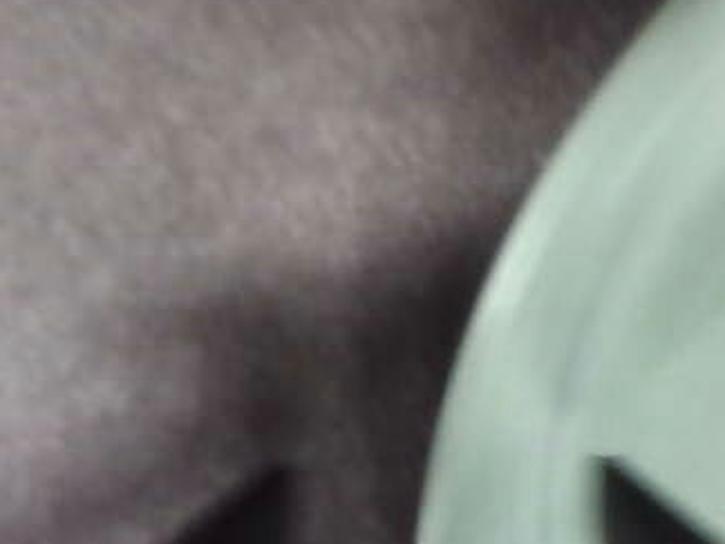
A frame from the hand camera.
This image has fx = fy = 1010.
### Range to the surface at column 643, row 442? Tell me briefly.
Approximately 0.133 m.

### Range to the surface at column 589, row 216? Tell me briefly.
Approximately 0.105 m.

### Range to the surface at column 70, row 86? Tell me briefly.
Approximately 0.112 m.

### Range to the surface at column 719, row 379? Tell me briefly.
Approximately 0.131 m.

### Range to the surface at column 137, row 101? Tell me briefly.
Approximately 0.113 m.

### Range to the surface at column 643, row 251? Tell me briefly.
Approximately 0.115 m.

